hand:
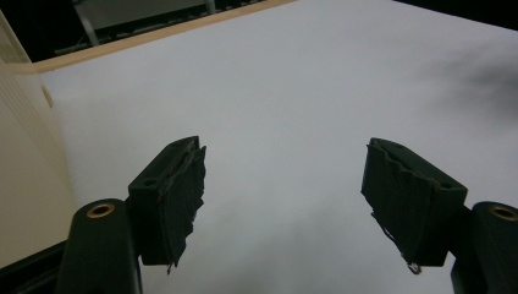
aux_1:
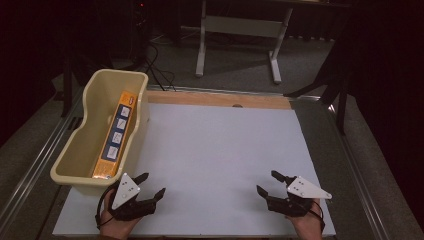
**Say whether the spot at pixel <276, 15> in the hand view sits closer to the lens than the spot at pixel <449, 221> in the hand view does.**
no

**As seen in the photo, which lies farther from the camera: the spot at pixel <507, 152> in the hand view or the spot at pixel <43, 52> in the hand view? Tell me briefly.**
The spot at pixel <43, 52> in the hand view, it's more distant.

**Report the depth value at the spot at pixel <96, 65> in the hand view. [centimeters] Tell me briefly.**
It's roughly 37.4 centimeters from the lens.

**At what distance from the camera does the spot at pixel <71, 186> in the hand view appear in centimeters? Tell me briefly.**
The depth is 22.0 centimeters.

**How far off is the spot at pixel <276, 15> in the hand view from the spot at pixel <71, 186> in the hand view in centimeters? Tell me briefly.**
That's roughly 43.9 centimeters.

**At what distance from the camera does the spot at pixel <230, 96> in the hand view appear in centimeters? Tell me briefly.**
The camera is 30.9 centimeters from the spot at pixel <230, 96> in the hand view.

